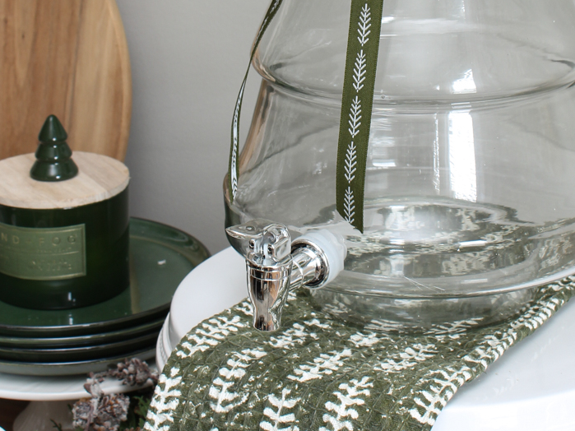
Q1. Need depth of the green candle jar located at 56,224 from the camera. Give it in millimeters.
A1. 1035 millimeters

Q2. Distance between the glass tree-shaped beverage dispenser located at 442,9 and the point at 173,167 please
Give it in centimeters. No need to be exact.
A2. 51 centimeters

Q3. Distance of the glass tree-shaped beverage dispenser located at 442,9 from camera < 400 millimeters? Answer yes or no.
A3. no

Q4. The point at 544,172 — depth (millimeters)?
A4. 852 millimeters

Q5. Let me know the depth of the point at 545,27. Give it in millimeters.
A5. 865 millimeters

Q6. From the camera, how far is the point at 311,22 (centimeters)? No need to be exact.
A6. 88 centimeters

